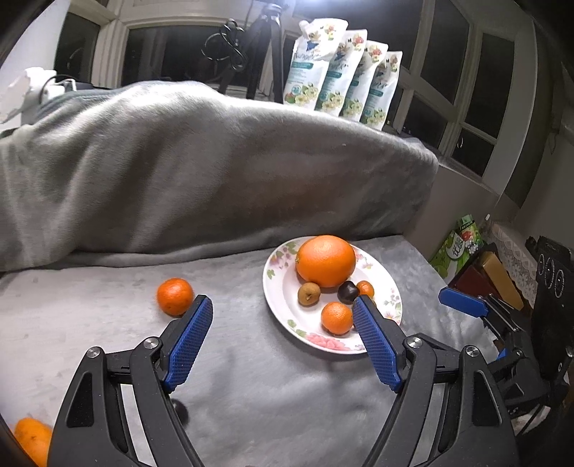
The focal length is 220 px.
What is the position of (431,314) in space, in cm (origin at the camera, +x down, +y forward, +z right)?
(11.6, 26.9, 22.8)

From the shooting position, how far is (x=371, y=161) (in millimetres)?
292

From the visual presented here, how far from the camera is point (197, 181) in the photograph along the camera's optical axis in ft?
0.707

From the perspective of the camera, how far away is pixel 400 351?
0.070 m

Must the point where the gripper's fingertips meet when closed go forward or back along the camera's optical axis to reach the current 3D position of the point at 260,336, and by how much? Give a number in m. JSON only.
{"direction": "forward", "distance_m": 0.081}

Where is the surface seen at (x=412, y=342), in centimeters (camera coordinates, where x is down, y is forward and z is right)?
(4.4, 7.4, 5.5)

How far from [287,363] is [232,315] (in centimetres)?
7.7

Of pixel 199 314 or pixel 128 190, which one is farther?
pixel 128 190

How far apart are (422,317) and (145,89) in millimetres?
458

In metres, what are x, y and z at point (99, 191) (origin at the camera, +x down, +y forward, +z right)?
(-0.049, 0.167, -0.191)

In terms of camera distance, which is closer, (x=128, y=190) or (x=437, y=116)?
(x=128, y=190)

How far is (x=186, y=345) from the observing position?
8.3cm

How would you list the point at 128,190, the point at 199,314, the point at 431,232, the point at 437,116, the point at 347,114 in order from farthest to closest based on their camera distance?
1. the point at 437,116
2. the point at 431,232
3. the point at 347,114
4. the point at 128,190
5. the point at 199,314

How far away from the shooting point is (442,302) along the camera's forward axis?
17.8 cm

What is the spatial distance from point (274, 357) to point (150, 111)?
27.1 cm

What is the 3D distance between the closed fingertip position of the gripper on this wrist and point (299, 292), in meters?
0.121

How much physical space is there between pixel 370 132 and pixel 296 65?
229mm

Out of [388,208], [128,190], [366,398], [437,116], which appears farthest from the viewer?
[437,116]

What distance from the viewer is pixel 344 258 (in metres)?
0.250

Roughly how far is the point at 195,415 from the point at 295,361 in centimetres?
11.2

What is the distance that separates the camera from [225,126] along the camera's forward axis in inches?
7.57

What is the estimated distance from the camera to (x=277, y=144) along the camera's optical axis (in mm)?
228

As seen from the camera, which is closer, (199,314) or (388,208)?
(199,314)

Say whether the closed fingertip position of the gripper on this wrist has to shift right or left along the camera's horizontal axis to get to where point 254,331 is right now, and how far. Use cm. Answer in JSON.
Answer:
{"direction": "left", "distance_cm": 2.9}

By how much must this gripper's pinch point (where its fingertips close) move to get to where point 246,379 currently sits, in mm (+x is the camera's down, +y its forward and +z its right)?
(94, 41, -33)

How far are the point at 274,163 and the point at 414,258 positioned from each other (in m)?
0.323
